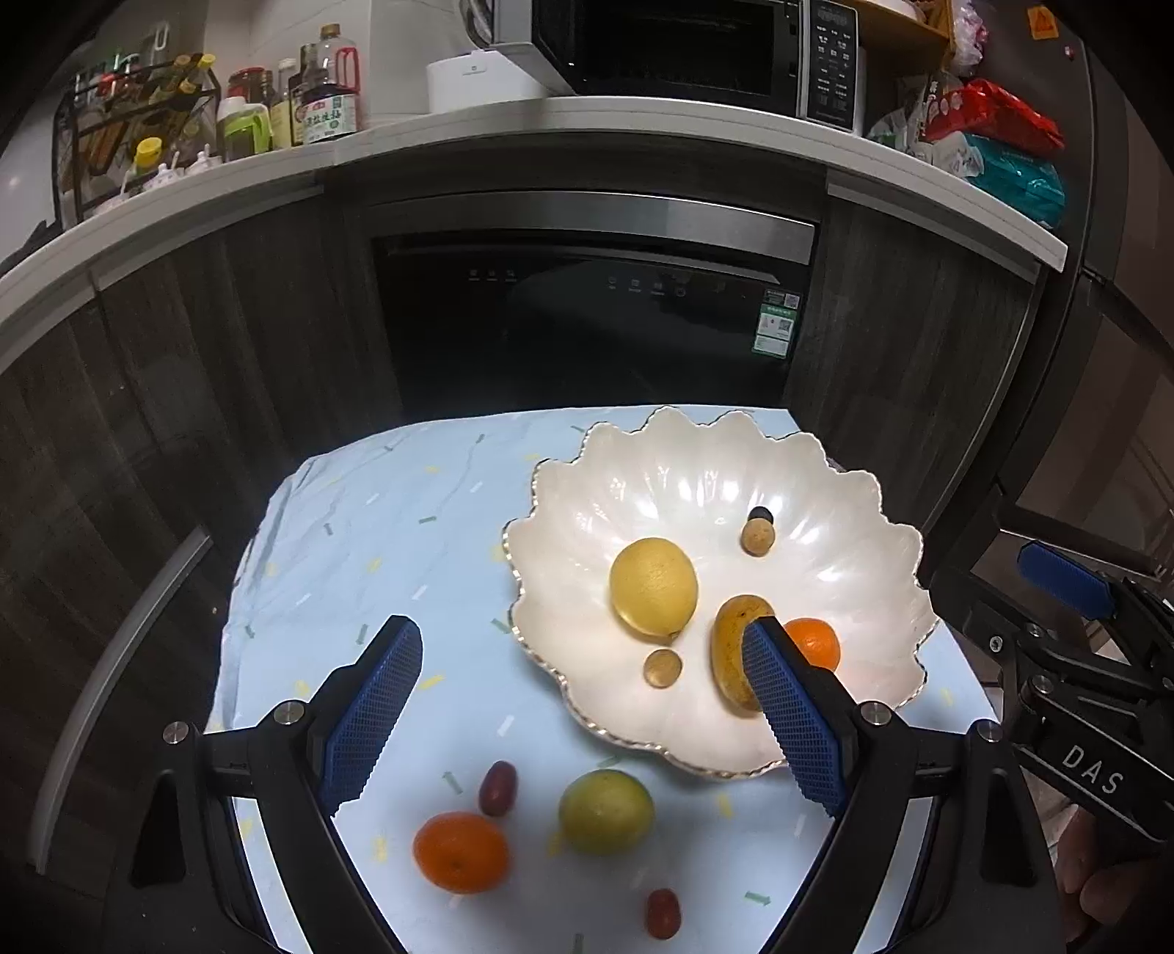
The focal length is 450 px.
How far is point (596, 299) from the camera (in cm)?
51.5
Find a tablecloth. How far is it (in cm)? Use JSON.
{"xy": [382, 529], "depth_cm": 34.3}
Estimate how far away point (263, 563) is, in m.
0.300
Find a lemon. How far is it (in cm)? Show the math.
Position in the image: (652, 587)
Edges: (618, 555), (689, 620)
Size in pixels = √((689 - 618)² + (620 - 555)²) = 96 px
True size ≈ 5.8 cm
Distance = focal length × true size / size in pixels = 450 × 5.8 / 96 = 27.2 cm
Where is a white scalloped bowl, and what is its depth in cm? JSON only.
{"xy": [660, 470], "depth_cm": 35.1}
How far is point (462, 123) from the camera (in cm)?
36.2
